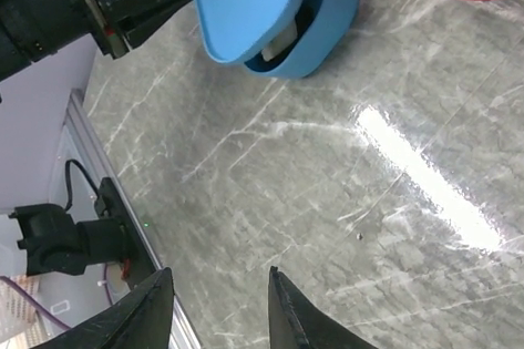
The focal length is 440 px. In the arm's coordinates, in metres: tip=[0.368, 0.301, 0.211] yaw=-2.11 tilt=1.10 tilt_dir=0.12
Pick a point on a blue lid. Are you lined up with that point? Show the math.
Blue lid: pixel (249, 0)
Going straight down, the gripper lands at: (468, 234)
Offset right in the picture ≈ -0.124 m
Offset up in the picture ≈ 0.160 m
Picture right, in the arm's axes = (cos(yaw), sin(yaw)) = (cos(-2.11), sin(-2.11)) = (-0.513, -0.858)
Picture up, in the arm's axes = (-sin(yaw), cos(yaw)) = (0.858, -0.513)
Move = offset right · picture right + offset up · picture up = -0.124 · (-0.513, -0.858) + 0.160 · (0.858, -0.513) = (0.201, 0.024) m
New position = tip + move = (0.368, 0.301) + (0.201, 0.024) = (0.569, 0.325) m
Length of the move = √(0.201² + 0.024²) = 0.202 m
Lined up (within 0.02 m)? 0.202 ≥ 0.02, so no
